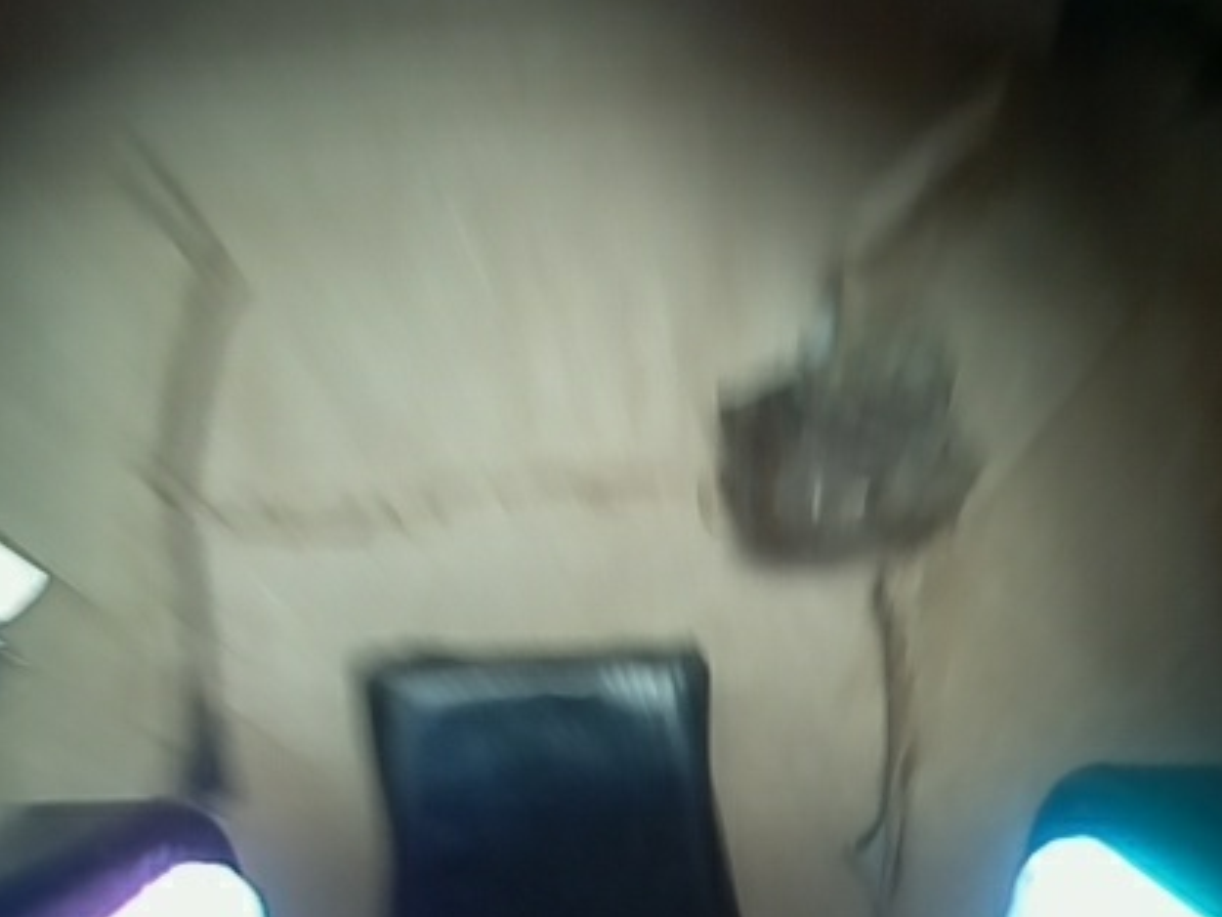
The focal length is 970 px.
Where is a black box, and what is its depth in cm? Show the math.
Pixel: (546, 812)
Edges: (387, 825), (714, 792)
Size in pixels = sqrt((714 - 387)**2 + (825 - 792)**2) = 329 px
Actual size ~ 4.8 cm
Distance from the camera = focal length * actual size / size in pixels = 970 * 4.8 / 329 = 14.2 cm
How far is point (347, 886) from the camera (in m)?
0.143
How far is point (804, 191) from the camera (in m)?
0.155
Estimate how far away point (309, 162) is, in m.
0.154
